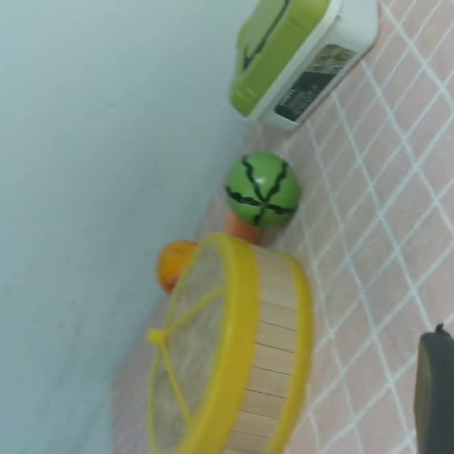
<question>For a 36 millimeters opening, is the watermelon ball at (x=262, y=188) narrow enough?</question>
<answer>No.</answer>
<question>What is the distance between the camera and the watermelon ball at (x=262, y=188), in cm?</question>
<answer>57.0 centimeters.</answer>
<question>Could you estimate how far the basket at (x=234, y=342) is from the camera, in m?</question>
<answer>0.466 meters.</answer>
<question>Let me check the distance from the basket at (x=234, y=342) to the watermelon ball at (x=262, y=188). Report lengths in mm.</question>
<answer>171 millimeters.</answer>
